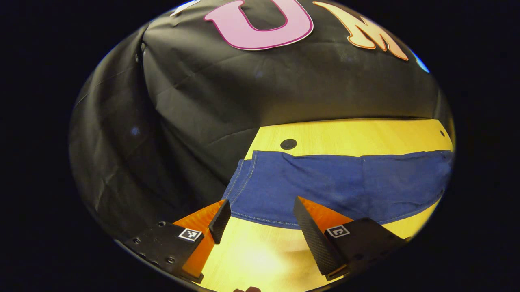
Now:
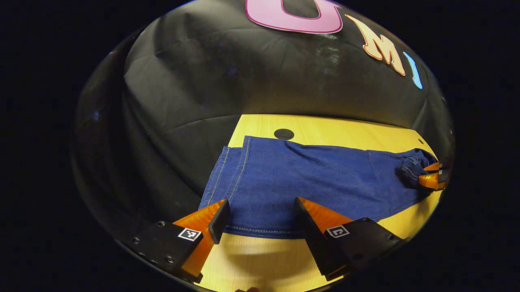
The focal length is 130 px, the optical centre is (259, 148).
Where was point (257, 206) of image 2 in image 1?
[253, 201]
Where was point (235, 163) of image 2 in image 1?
[246, 171]
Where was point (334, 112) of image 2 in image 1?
[340, 115]
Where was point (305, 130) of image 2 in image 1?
[309, 138]
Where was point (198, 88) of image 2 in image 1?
[219, 112]
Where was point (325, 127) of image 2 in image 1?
[329, 133]
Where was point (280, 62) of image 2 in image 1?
[274, 80]
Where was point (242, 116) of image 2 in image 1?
[260, 128]
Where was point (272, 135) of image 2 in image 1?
[278, 146]
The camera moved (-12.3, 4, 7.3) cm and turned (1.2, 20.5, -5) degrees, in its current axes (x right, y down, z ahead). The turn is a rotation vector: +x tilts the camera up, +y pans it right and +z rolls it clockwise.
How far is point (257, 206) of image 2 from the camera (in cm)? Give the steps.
Same point in image 1: (253, 201)
Lens distortion: too large to triangulate
Depth by eye ≈ 18.7 cm
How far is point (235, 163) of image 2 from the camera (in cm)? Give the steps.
Same point in image 1: (246, 171)
Lens distortion: small
Without the rotation = (246, 171) rotated by (-1.2, -20.5, 5) degrees = (192, 173)
Shift in x = 192 - 235 = -43 px
Pixels from centre = 192 - 259 = -67 px
Depth = (focal length · move right - pixels from centre · move ahead) / shift = (130 · (-12.3) - (-67) · 7.3) / (-43) = (-1599 - (-489.1)) / (-43) = -1109.9 / (-43) = 25.8 cm
